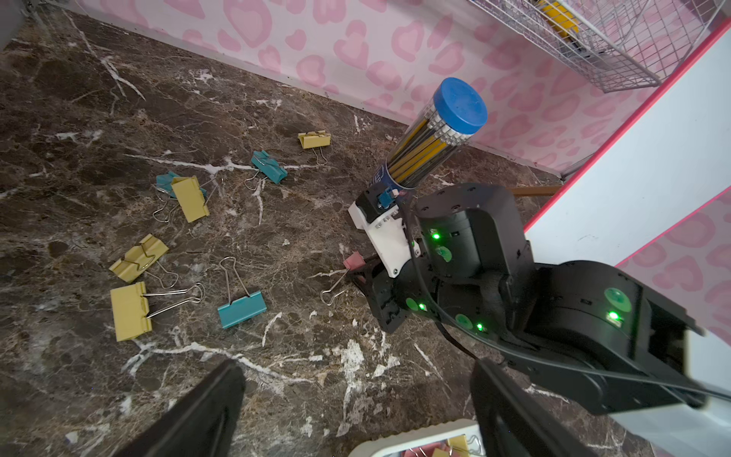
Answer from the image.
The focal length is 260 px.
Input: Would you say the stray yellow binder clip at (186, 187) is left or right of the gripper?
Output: left
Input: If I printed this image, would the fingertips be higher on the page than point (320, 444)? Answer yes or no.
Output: yes
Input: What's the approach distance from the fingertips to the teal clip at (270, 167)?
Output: 12.5 inches
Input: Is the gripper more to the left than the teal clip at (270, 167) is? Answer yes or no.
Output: no
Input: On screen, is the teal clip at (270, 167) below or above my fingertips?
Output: above
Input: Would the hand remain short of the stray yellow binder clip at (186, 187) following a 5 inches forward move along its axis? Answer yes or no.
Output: yes
